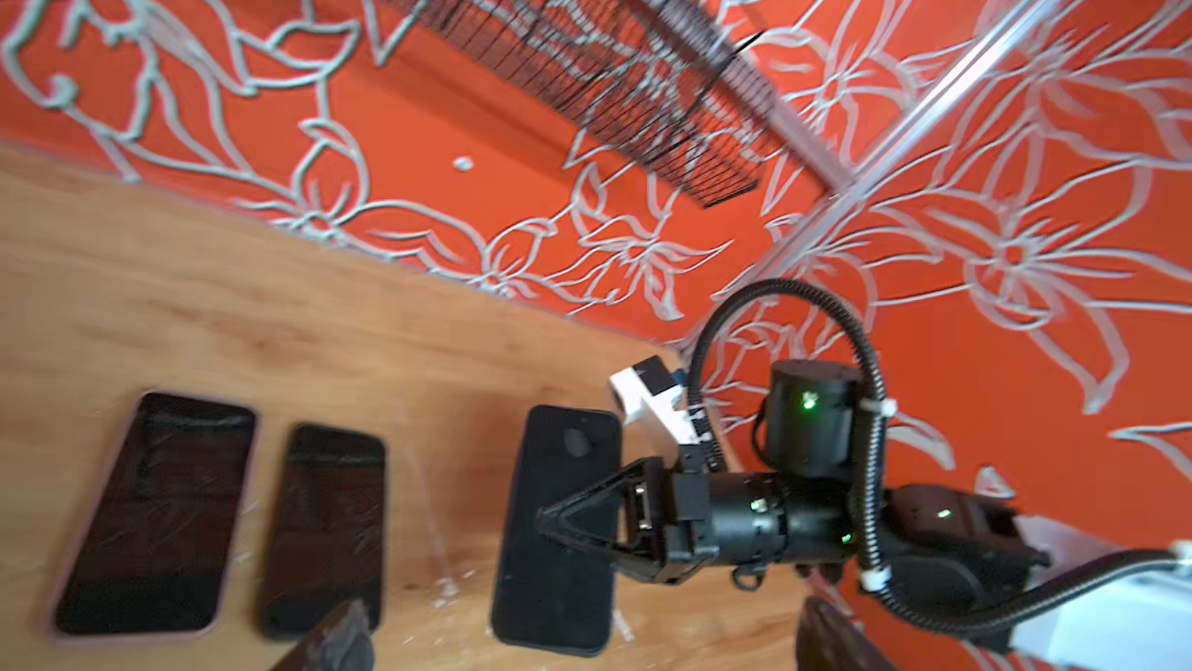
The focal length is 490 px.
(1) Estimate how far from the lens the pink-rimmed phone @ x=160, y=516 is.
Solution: Around 28.9 cm
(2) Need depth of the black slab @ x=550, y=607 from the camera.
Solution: Around 29.7 cm
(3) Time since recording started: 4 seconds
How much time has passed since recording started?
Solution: 4 seconds have passed since recording started.
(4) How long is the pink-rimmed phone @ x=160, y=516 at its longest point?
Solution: Around 14.1 cm
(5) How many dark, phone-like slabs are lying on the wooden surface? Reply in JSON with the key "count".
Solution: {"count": 3}
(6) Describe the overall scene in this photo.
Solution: A black robot arm with a two-fingered gripper reaches over a light wooden tabletop where dark, phone-like slabs lie in a row. Behind it are bright orange-red walls decorated with pale flower outlines, and a dark wire rack hangs near the top.
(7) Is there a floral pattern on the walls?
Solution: Yes, the walls have a pale floral pattern on them.
